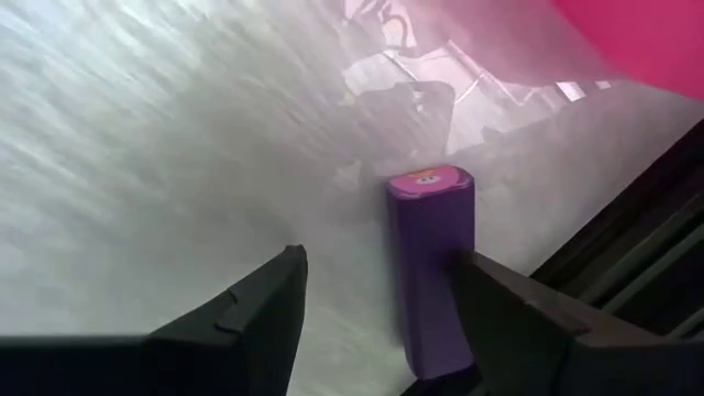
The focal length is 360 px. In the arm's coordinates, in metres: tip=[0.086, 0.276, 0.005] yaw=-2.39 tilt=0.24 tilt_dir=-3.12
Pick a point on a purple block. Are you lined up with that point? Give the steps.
Purple block: at (431, 193)
Where the gripper would land: (373, 233)
Error right in the image ≈ 0.013 m
Error up in the image ≈ 0.022 m
Image right, in the arm's axes = (cos(yaw), sin(yaw)) = (cos(-2.39), sin(-2.39)) = (-0.731, -0.683)
Image up, in the arm's axes = (-sin(yaw), cos(yaw)) = (0.683, -0.731)
Move = error right × image right + error up × image up = 0.013 × (-0.731, -0.683) + 0.022 × (0.683, -0.731) = (0.006, -0.025) m
Goal = tip + move = (0.086, 0.276) + (0.006, -0.025) = (0.092, 0.251) m
Distance to move = √(0.006² + (-0.025)²) = 0.026 m
Lined up (within 0.02 m)? 0.026 ≥ 0.02, so no
